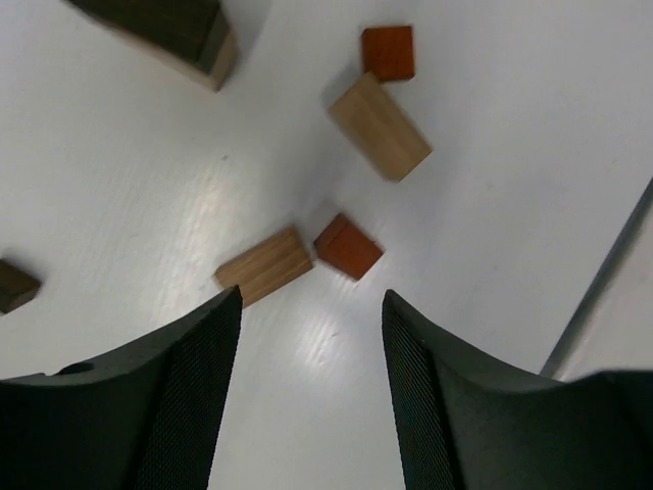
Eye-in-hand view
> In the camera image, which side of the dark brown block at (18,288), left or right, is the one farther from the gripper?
left
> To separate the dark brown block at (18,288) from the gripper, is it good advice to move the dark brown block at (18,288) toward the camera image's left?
yes
